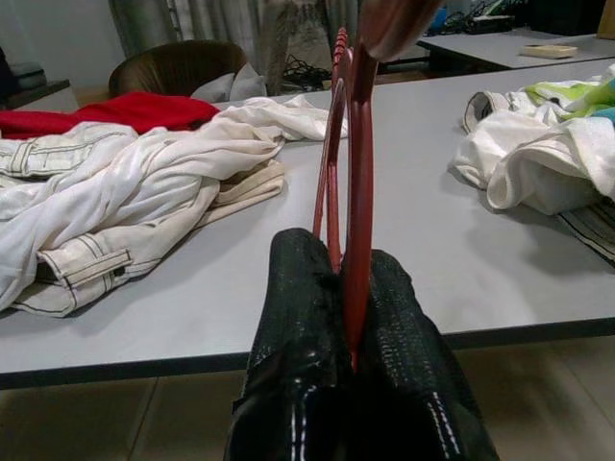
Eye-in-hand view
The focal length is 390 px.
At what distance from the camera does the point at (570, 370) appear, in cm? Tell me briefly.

The point at (570, 370) sits 97.5 cm from the camera.

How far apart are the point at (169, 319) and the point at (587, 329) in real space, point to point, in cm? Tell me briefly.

The 3D distance between the point at (169, 319) and the point at (587, 329) comes to 26.7 cm.

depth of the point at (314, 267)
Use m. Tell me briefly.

The point at (314, 267) appears at a camera distance of 0.073 m.

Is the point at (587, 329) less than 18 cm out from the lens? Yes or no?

no

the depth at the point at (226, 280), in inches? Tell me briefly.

The point at (226, 280) lies at roughly 11.7 in from the camera.

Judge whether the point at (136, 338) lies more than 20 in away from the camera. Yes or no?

no

